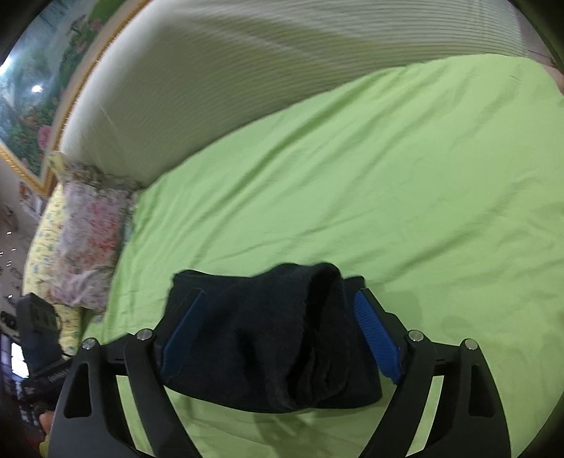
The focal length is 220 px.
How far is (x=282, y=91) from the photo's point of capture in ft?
1.129

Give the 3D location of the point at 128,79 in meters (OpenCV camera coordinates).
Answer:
(-0.296, -0.300, 0.266)

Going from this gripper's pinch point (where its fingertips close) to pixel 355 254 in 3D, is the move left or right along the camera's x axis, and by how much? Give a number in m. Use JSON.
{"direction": "right", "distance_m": 0.080}

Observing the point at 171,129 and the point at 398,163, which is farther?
the point at 171,129

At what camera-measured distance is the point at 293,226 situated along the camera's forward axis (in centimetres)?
27.9

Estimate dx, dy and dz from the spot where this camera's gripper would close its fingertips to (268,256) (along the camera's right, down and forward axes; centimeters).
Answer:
(-1.6, -0.7, 14.6)

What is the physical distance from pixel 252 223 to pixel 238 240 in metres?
0.032

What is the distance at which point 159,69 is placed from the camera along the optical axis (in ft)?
0.884

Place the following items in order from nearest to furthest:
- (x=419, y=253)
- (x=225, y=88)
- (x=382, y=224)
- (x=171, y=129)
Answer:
(x=419, y=253) → (x=382, y=224) → (x=225, y=88) → (x=171, y=129)

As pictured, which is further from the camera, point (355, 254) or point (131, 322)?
point (131, 322)

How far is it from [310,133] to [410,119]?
0.163 meters

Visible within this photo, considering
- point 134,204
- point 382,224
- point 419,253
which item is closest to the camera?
point 419,253

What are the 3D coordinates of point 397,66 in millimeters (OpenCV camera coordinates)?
(220, -313, 271)

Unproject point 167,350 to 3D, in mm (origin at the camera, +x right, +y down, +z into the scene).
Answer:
(-43, 45, 67)

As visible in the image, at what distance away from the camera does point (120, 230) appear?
499 mm

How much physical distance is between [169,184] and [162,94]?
214 millimetres

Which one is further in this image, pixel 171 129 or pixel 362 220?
pixel 171 129

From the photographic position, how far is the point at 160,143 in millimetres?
424

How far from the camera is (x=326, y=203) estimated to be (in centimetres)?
27.0

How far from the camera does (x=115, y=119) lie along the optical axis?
336 millimetres

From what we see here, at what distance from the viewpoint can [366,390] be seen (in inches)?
4.81

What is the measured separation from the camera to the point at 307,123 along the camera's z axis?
323 mm

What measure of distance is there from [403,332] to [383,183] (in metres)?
0.209

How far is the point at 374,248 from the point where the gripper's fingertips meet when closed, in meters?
0.132

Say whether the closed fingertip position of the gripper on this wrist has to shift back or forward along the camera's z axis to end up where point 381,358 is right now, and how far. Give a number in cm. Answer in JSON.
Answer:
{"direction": "back", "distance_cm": 5.6}

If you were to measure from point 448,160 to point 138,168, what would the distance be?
0.665m

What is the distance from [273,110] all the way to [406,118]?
0.820 feet
